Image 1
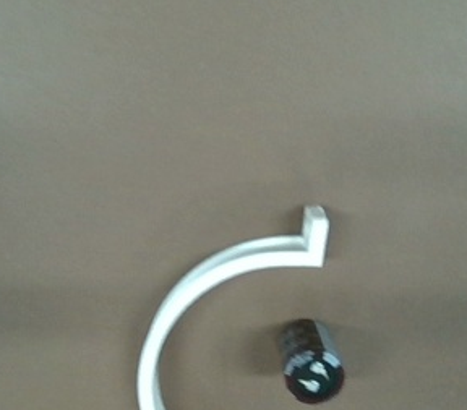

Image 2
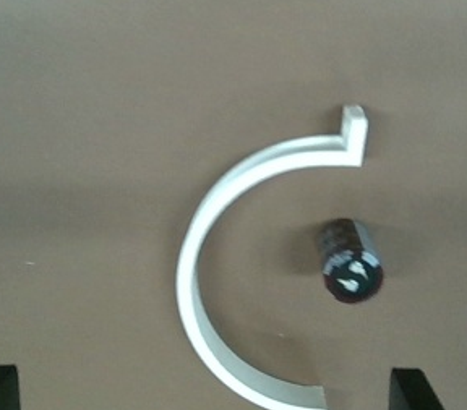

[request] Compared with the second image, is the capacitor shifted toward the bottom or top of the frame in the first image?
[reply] bottom
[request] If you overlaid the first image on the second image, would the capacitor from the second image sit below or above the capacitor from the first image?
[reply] above
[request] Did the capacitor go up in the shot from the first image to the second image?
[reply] yes
